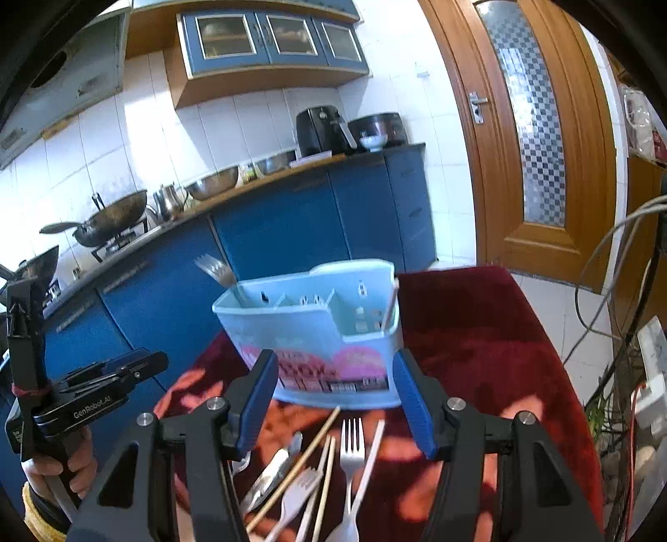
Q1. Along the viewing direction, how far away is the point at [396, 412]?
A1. 246 mm

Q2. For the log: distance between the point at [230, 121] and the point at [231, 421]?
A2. 1387 mm

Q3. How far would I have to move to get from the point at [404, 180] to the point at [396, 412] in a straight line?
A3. 1245 mm

